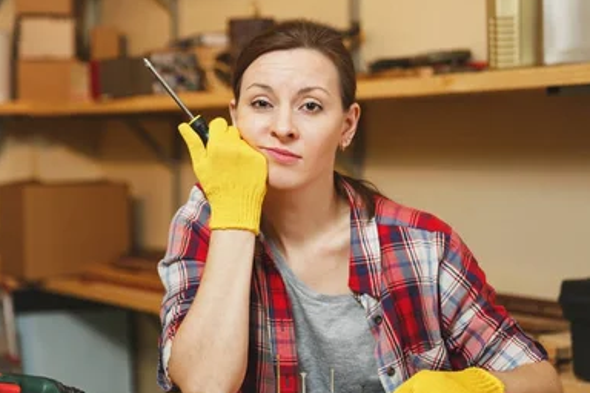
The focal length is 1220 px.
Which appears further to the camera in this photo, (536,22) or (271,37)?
(536,22)

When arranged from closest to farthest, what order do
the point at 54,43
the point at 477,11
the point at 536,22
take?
the point at 536,22, the point at 477,11, the point at 54,43

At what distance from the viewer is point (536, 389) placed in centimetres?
169

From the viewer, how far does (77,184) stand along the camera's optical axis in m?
4.19

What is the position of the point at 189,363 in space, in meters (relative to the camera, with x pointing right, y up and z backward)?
(-0.15, -0.24, -1.77)

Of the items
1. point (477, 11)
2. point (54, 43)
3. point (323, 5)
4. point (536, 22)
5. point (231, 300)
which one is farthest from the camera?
point (54, 43)

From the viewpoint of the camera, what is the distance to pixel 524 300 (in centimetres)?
283

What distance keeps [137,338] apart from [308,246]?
105 inches

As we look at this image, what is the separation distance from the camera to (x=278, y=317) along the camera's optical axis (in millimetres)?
1914

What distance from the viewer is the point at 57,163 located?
190 inches

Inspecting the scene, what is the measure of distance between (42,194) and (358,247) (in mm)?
2318

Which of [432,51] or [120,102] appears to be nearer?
[432,51]

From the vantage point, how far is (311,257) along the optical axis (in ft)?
6.50

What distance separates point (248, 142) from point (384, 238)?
289 millimetres

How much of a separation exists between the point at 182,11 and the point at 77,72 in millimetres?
431

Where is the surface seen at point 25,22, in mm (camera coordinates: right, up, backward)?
(-953, 617, -4309)

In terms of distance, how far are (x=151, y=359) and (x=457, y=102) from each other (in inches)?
72.1

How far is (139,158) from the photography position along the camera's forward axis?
182 inches

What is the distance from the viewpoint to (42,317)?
423 cm

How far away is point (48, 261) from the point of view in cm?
410

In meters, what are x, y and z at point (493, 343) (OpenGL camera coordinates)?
(0.31, -0.23, -1.90)

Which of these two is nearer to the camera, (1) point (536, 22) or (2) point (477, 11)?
(1) point (536, 22)

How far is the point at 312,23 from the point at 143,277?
6.20ft
